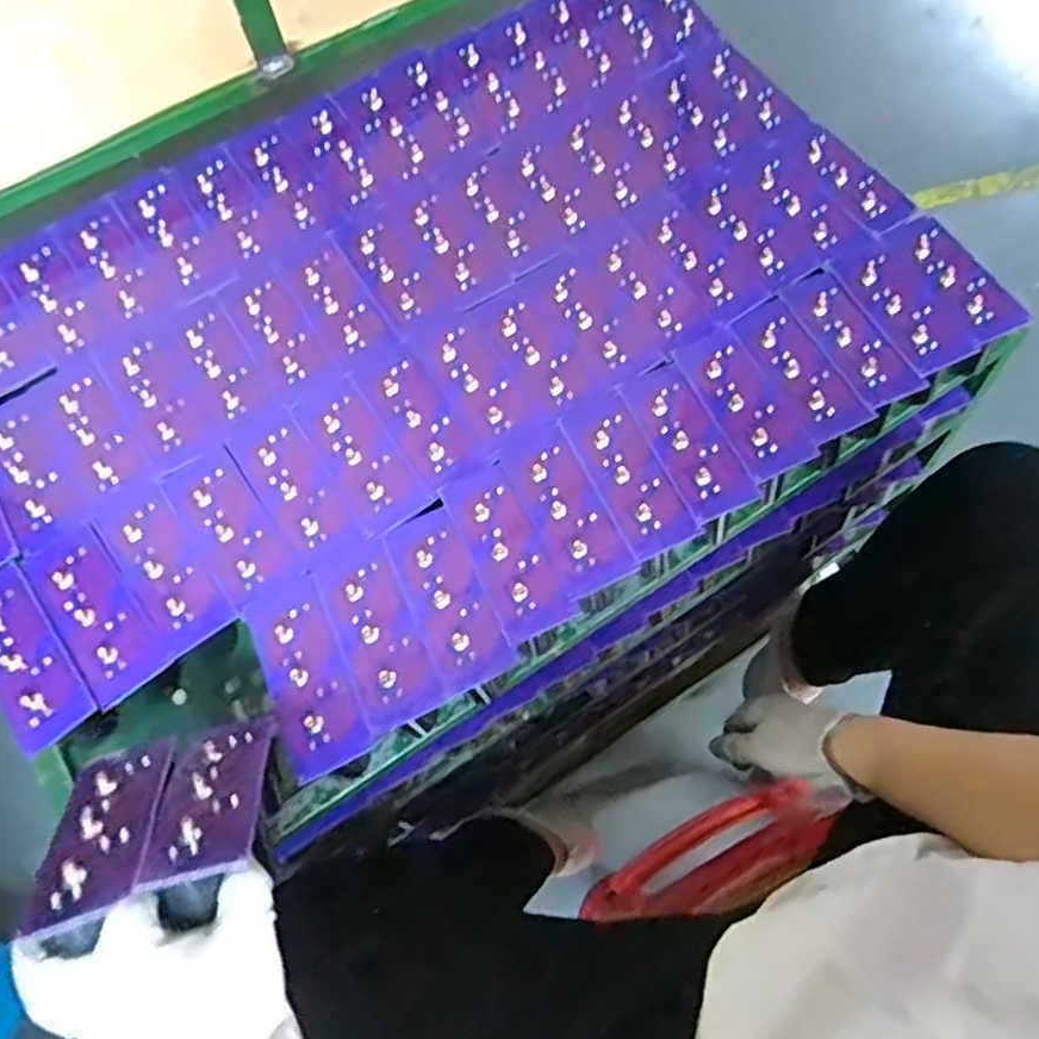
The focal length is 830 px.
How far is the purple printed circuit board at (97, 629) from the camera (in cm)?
58.7
